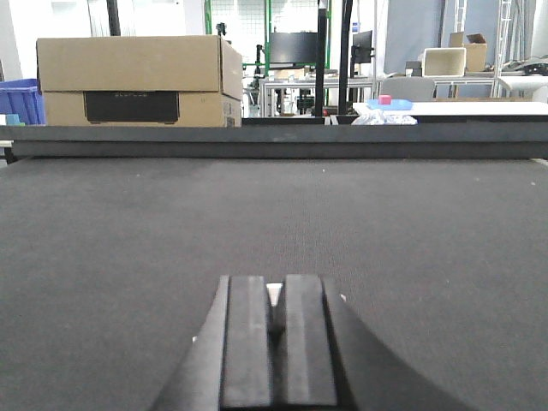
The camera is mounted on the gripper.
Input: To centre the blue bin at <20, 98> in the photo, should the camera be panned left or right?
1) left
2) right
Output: 1) left
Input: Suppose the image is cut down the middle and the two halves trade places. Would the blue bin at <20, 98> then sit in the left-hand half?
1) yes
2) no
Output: 2) no
